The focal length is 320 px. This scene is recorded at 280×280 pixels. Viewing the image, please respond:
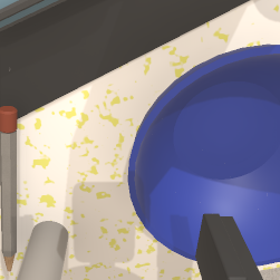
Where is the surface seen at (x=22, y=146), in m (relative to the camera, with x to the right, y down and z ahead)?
(-0.068, 0.004, 0.183)

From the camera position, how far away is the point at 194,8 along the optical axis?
15.3 centimetres

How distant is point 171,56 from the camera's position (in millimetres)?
164

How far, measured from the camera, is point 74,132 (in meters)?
0.181

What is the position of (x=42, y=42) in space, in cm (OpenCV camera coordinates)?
(-4.8, -4.9, 15.4)

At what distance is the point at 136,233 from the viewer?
0.719 ft

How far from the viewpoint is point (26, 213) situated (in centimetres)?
20.6

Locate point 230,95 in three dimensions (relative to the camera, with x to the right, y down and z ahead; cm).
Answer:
(4.7, -2.3, 17.2)

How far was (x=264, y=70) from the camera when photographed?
0.520ft

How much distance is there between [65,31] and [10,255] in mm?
148

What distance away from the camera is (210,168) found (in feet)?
0.633

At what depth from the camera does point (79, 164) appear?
0.191 m

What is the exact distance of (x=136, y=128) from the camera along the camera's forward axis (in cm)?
18.2
